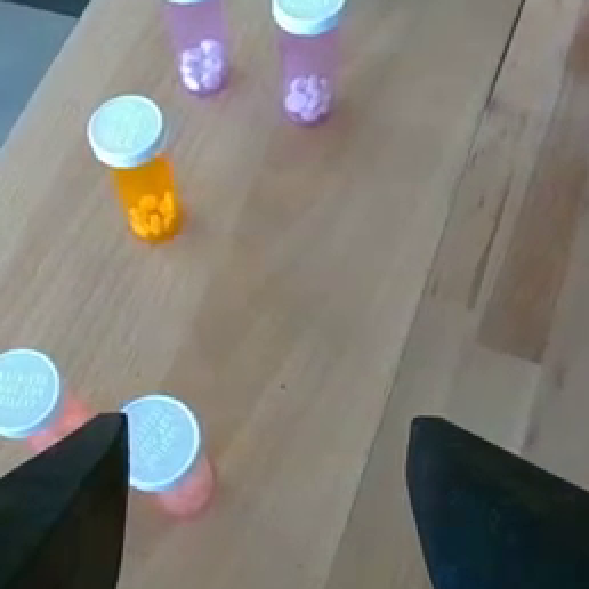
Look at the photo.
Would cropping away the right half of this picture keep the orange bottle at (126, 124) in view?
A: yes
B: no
A
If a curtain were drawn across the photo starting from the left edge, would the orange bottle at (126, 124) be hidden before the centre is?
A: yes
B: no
A
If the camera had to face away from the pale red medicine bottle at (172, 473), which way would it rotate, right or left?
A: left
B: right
B
